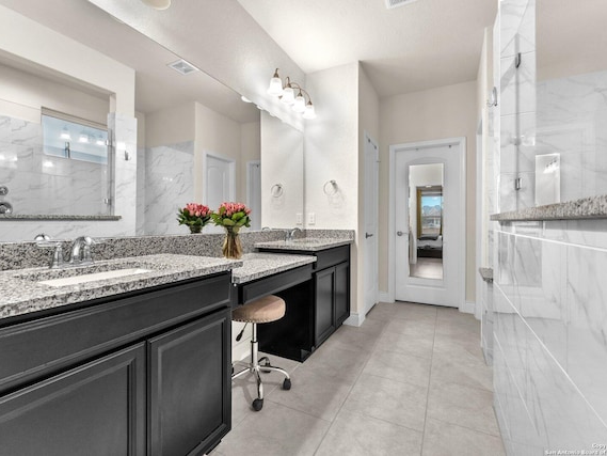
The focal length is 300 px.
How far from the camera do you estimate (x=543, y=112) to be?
5.32ft

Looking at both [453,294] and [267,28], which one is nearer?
[267,28]

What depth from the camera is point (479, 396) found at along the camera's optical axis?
6.27 feet

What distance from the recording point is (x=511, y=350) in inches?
50.1

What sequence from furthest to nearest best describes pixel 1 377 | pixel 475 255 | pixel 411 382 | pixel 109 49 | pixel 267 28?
1. pixel 475 255
2. pixel 267 28
3. pixel 411 382
4. pixel 109 49
5. pixel 1 377

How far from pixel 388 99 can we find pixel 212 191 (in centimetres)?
302

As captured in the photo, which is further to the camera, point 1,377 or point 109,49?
point 109,49

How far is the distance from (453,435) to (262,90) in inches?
111

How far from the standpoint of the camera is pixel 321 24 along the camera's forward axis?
2561mm

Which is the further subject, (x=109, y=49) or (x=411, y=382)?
(x=411, y=382)

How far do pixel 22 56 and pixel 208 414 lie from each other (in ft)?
5.40

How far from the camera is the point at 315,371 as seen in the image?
221 centimetres

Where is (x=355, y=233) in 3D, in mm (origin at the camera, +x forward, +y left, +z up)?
(3134, -535, -54)

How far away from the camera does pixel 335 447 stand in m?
1.47

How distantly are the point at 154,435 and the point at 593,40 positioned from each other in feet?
7.43

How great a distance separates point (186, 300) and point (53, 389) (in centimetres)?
45

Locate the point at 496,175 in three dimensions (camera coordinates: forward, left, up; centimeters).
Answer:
(180, -113, 31)

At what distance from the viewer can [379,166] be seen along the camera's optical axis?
13.3 feet

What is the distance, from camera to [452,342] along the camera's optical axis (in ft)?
9.02

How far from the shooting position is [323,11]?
7.90 ft

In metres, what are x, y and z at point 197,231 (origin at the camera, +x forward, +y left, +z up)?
(1.94, 0.69, -0.02)

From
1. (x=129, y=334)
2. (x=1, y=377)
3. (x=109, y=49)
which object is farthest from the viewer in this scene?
(x=109, y=49)

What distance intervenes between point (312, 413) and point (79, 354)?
133cm
